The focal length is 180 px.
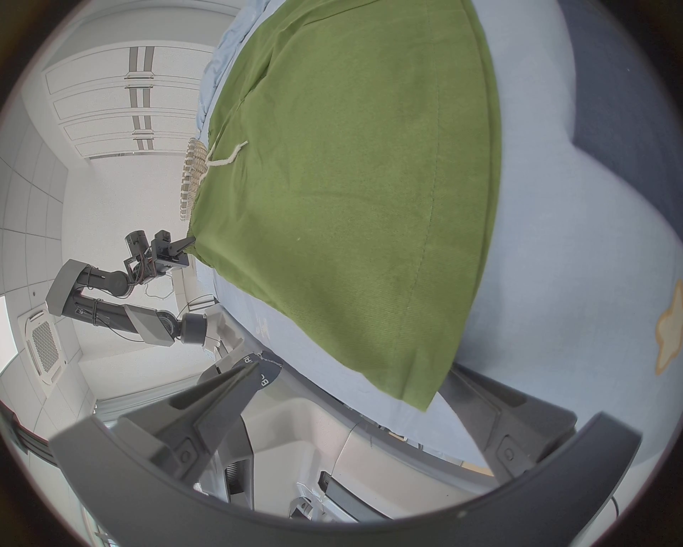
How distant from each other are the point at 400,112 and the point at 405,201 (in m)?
0.045

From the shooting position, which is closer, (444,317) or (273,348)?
(444,317)

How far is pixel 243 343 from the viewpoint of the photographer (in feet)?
0.908

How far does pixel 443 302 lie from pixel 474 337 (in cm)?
2.2

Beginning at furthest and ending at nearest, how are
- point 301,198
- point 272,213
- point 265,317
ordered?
point 265,317, point 272,213, point 301,198

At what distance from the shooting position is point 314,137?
0.107 metres

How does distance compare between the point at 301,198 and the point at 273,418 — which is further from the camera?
the point at 273,418

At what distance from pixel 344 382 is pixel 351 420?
1.84 inches

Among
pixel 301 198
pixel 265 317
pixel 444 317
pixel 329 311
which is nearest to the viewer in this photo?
pixel 444 317

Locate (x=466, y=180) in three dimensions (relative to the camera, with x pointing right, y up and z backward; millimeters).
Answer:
(49, 36, -58)

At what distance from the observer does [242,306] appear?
27.4 cm

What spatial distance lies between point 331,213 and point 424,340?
8.4 centimetres

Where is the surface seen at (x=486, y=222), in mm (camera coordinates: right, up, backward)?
(54, 19, -56)

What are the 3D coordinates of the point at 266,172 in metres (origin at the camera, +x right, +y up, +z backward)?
(-0.067, 0.093, -0.149)

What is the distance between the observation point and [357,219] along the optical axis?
95mm

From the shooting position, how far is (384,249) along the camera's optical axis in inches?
3.36

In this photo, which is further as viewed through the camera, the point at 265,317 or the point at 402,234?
the point at 265,317

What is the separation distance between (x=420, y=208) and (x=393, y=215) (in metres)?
0.013

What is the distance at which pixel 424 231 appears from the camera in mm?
72

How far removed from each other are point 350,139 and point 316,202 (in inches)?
1.75

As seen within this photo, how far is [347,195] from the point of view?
0.098 m

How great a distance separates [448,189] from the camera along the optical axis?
0.063 m

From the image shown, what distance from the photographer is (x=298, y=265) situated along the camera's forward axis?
120mm
